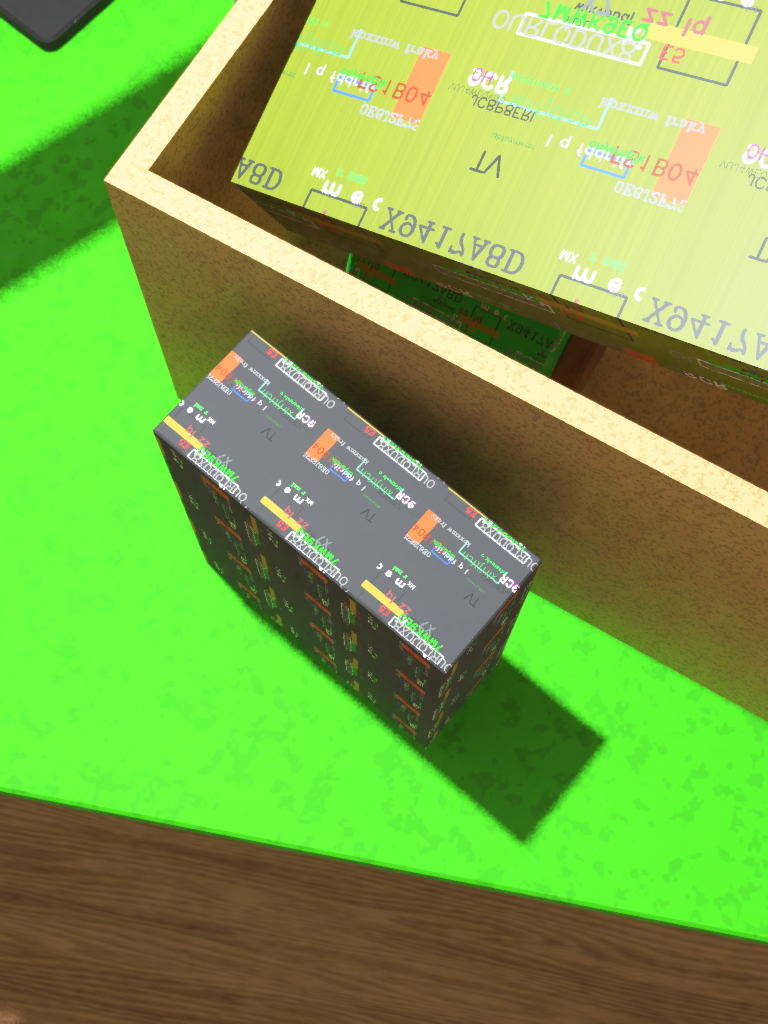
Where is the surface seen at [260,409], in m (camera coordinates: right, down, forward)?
(-0.050, -0.042, 0.540)

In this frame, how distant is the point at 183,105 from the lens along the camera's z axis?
55.0 cm

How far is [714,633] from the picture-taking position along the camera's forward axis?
620mm

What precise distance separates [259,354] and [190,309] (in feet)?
0.27

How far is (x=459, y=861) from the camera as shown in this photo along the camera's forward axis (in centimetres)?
66.7

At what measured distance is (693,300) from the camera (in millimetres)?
478

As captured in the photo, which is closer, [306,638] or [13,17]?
[306,638]

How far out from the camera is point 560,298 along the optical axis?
50.0cm

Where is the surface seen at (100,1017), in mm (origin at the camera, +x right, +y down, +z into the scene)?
(-276, 493, 1295)

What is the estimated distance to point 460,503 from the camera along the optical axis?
52.8 cm

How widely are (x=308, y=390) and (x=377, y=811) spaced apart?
0.795ft

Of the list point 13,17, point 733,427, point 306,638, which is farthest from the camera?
point 13,17

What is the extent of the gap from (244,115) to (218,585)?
0.809 feet

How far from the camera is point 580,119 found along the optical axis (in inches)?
20.06

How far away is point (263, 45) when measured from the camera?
1.908 ft

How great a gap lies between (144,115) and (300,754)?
0.40 meters

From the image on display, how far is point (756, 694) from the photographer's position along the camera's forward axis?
66.3 centimetres

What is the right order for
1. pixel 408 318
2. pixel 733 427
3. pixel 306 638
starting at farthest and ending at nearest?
pixel 733 427 → pixel 306 638 → pixel 408 318

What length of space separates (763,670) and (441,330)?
0.24 meters

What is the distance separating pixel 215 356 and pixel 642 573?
0.23m

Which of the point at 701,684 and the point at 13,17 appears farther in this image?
the point at 13,17

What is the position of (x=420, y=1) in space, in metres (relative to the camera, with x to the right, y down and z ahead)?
(0.015, -0.211, 0.548)

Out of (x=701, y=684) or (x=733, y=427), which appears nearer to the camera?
(x=701, y=684)
